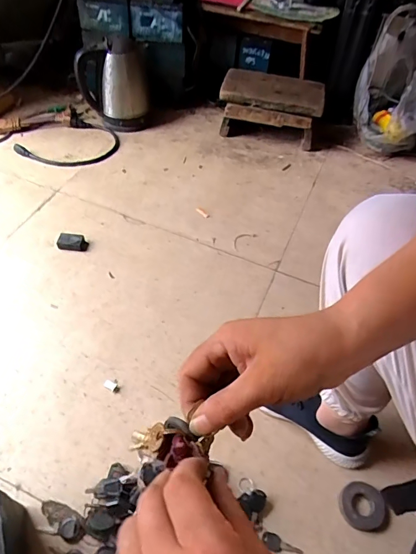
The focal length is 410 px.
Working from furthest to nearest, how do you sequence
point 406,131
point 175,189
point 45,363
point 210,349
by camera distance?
point 406,131 > point 175,189 > point 45,363 > point 210,349

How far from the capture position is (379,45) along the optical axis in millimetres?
1158

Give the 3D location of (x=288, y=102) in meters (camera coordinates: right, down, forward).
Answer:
(0.223, -0.483, 1.123)

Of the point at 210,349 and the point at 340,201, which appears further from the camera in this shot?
the point at 340,201

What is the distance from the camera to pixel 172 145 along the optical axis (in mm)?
1201

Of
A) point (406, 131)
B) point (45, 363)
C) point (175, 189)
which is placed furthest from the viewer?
point (406, 131)

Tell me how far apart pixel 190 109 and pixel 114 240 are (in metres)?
0.585

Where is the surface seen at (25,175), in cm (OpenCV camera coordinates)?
(-47.8, -26.5, 106.0)

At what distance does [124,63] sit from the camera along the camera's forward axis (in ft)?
3.515

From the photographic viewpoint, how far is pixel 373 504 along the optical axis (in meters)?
0.634

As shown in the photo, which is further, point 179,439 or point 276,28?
point 276,28

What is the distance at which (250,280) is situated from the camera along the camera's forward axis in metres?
0.901

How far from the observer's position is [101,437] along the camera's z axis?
0.680 meters

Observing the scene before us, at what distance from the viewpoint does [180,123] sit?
126.6 cm

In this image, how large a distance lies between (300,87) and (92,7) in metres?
0.608

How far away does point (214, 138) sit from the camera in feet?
4.004

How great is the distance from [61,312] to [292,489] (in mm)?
536

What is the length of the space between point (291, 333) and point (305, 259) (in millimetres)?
719

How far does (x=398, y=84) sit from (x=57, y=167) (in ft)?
3.459

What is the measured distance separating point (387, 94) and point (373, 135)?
0.617 feet

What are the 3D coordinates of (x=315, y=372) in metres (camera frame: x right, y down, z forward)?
(0.067, 0.059, 0.253)

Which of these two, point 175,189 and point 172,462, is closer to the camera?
point 172,462

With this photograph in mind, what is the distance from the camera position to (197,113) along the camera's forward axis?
129.7cm
